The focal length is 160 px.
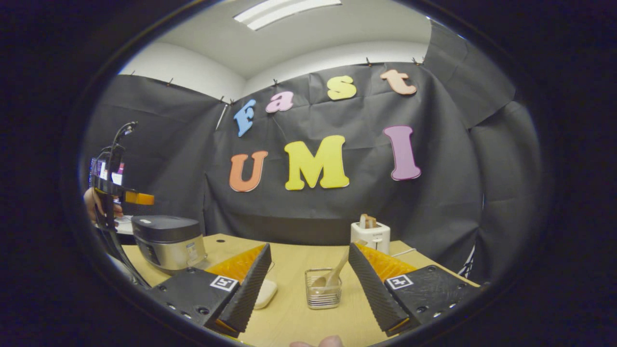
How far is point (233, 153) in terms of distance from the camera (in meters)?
1.141

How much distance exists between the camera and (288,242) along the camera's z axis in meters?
0.849

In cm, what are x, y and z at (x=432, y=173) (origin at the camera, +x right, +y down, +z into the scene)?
(61.1, -8.0, 58.7)

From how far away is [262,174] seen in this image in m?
0.980

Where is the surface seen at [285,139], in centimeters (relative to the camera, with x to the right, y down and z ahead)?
(-13.1, -34.7, 95.7)

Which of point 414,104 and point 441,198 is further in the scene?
point 414,104

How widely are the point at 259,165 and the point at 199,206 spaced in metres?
0.670

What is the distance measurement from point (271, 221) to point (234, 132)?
3.033 feet

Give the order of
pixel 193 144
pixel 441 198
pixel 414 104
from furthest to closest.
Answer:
pixel 193 144 > pixel 414 104 > pixel 441 198

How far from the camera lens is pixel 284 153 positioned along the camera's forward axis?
94.1 centimetres

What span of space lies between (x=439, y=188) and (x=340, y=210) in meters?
0.526

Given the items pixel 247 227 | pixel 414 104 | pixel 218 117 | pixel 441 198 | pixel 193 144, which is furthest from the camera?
pixel 218 117

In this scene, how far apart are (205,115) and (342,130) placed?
4.468 feet

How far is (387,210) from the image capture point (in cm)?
67.6

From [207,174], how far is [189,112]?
73.9 cm

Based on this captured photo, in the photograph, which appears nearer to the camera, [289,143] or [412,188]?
[412,188]

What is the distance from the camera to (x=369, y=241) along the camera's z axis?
477 millimetres

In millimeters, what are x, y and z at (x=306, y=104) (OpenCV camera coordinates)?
(3, -642, 949)

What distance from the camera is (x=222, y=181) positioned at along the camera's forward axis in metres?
1.104

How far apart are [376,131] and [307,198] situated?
0.544 metres

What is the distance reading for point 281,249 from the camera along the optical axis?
2.486 feet

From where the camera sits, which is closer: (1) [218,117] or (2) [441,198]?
(2) [441,198]

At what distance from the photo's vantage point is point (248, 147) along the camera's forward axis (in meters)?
1.083
